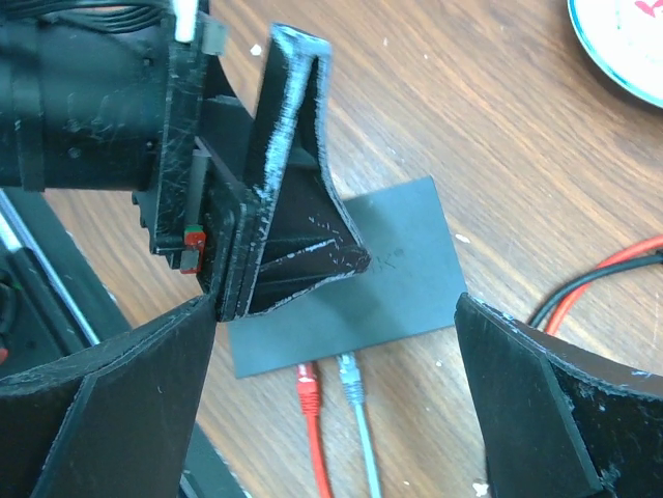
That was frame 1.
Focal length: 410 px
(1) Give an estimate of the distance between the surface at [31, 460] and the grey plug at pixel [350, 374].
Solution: 21.4 centimetres.
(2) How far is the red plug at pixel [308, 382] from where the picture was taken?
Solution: 26.6 centimetres.
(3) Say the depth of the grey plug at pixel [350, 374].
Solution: 26.3 centimetres.
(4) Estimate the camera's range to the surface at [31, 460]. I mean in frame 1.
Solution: 6.1 centimetres.
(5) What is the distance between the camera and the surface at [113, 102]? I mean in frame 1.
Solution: 12.8 centimetres.
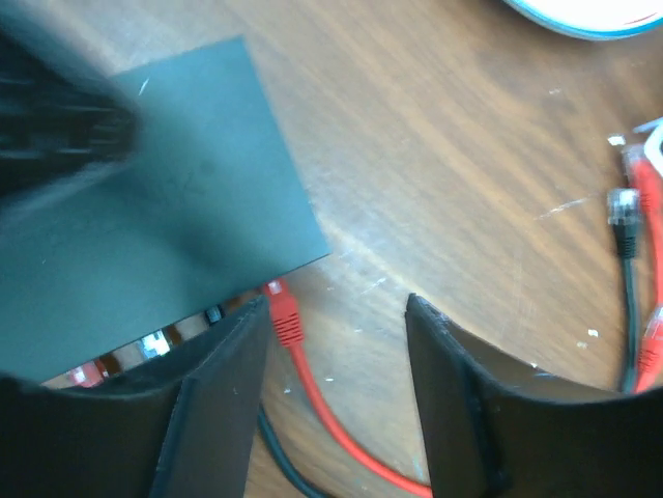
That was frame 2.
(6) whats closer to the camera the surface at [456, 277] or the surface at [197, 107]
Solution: The surface at [197, 107].
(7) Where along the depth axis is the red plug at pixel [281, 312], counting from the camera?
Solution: 18.5 centimetres.
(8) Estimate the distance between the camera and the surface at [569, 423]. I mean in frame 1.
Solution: 7.7 centimetres.
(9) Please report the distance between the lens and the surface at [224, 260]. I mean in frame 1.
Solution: 13.9 centimetres.
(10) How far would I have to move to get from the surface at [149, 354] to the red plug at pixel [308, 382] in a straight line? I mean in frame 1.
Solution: 18.2 centimetres.
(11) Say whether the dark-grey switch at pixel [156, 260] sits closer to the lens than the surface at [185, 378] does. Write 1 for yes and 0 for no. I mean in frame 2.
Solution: 0
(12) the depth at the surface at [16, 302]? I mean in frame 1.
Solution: 30.9 centimetres.
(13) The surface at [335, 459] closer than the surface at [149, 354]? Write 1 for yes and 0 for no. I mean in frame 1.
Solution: 0
